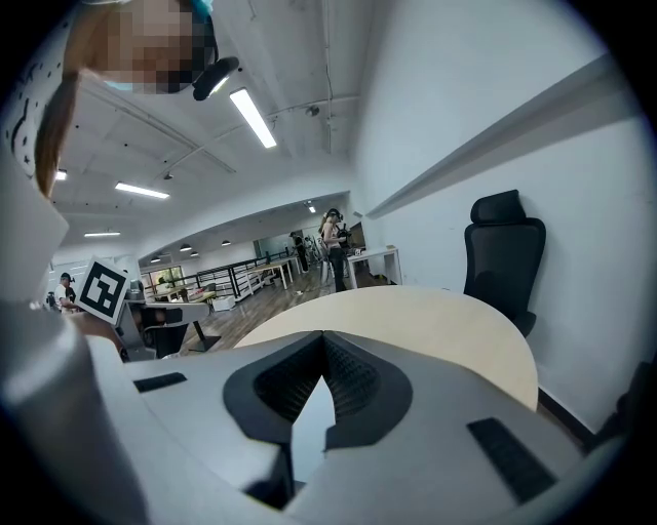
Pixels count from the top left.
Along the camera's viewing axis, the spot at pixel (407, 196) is 1.7 metres out.
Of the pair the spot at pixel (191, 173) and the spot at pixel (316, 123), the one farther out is the spot at pixel (191, 173).
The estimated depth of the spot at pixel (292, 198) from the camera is 3.5 metres.
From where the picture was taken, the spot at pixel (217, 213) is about 3.6 metres away.
